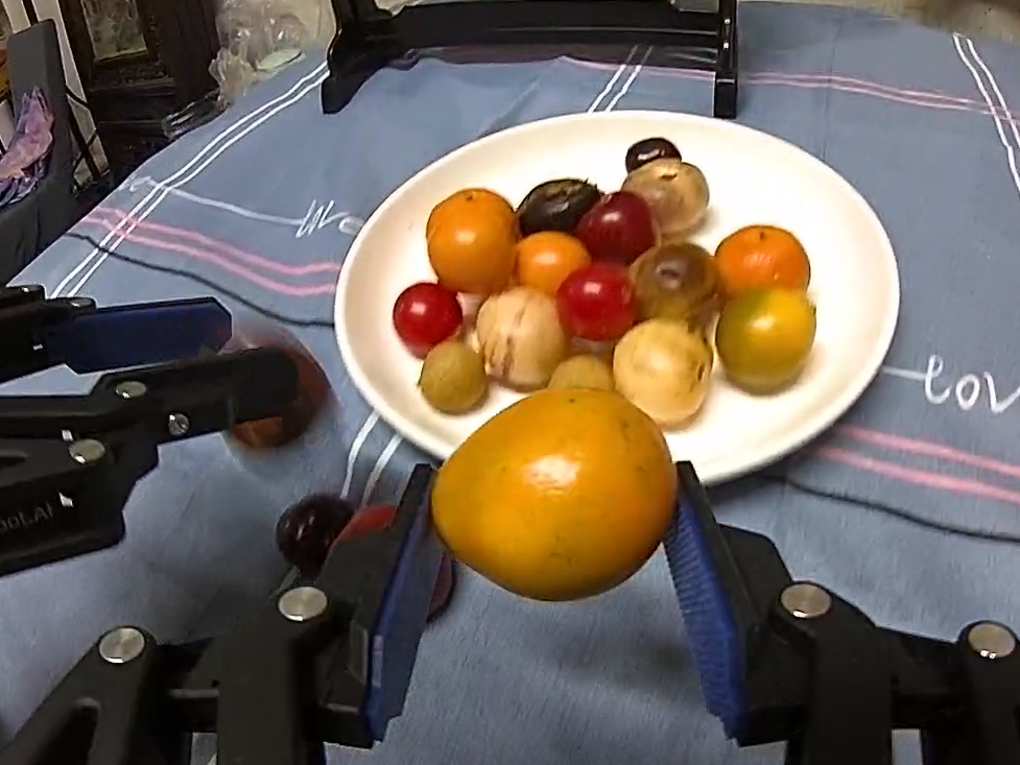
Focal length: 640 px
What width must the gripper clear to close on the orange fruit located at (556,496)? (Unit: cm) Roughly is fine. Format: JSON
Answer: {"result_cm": 4}
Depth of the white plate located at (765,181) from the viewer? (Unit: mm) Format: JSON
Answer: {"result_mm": 331}
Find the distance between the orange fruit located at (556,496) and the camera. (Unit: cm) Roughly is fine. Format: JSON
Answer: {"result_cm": 9}
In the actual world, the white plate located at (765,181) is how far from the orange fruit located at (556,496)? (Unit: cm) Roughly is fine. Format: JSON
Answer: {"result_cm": 28}
